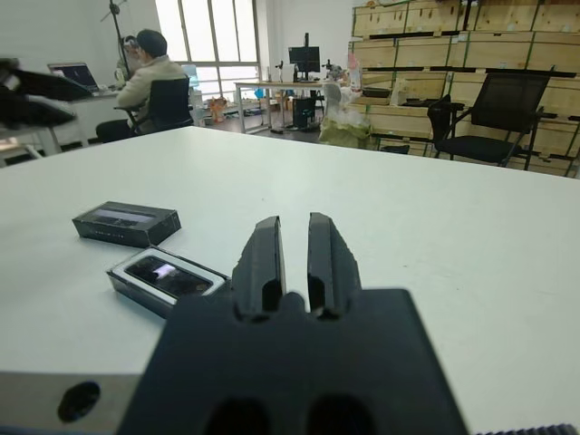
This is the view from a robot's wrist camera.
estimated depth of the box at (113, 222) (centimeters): 32.0
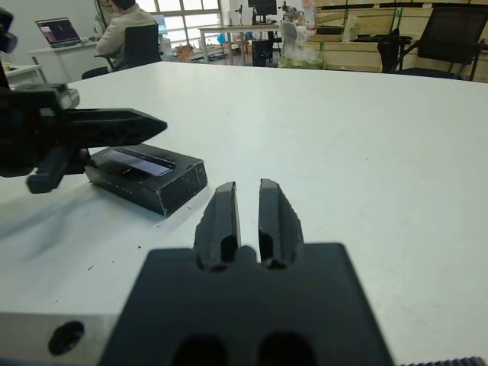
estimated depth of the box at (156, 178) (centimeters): 19.0
